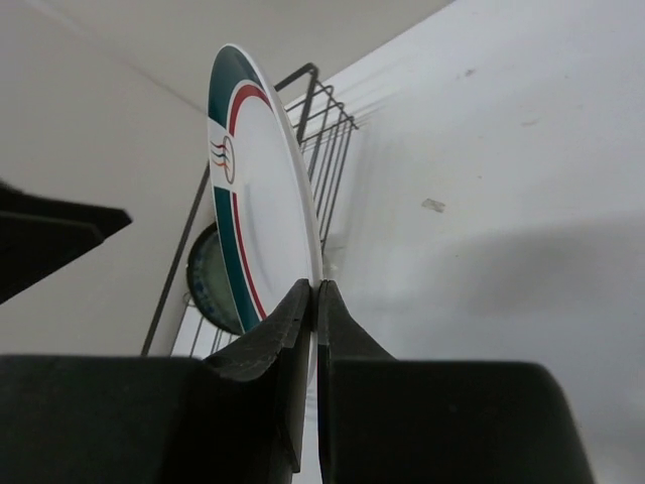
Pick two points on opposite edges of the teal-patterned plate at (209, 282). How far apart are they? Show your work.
Physical span ~ 10.9 cm
Edges: (197, 237), (219, 329)
Span in pixels = sqrt((219 - 197)**2 + (329 - 237)**2) = 95 px
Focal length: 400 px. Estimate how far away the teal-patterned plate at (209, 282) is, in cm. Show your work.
Depth = focal length * physical span / span in pixels = 400 * 10.9 / 95 = 45.9 cm
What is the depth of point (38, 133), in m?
0.660
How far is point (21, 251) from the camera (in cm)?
20.8
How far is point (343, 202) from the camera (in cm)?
52.7
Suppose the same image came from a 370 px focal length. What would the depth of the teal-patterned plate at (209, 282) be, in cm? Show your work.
Depth = focal length * physical span / span in pixels = 370 * 10.9 / 95 = 42.5 cm
